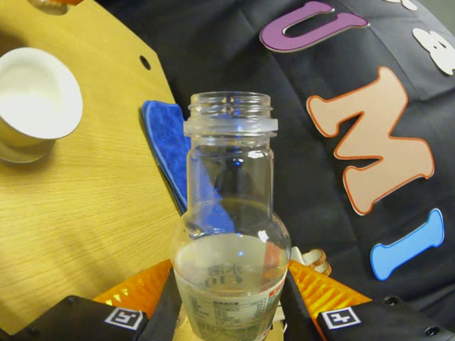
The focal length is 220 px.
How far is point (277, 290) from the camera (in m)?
0.096
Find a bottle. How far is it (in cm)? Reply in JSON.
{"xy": [231, 242], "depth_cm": 9.1}
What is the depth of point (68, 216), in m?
0.166
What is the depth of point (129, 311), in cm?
6.6
